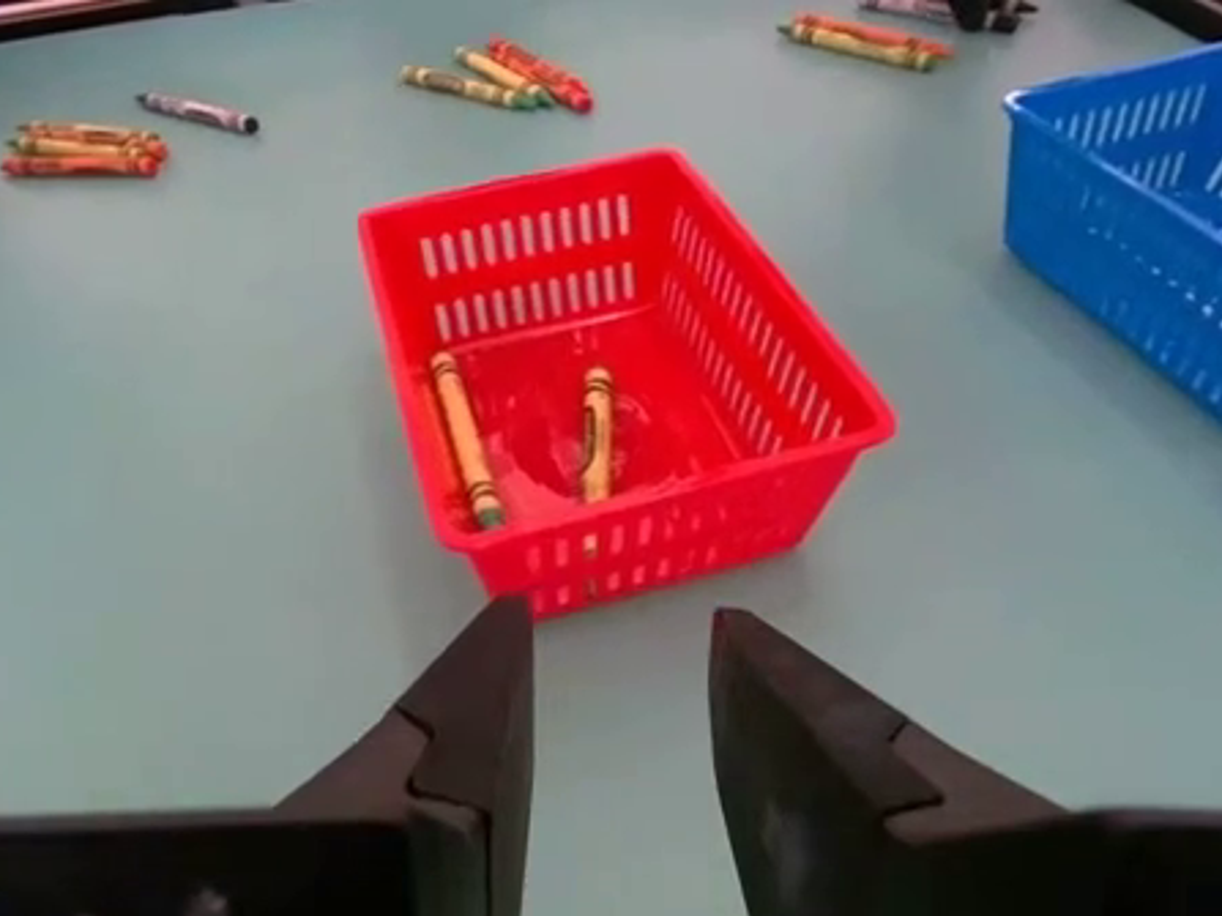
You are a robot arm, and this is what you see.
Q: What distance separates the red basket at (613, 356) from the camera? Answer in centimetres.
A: 32.2cm
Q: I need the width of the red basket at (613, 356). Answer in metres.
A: 0.114m
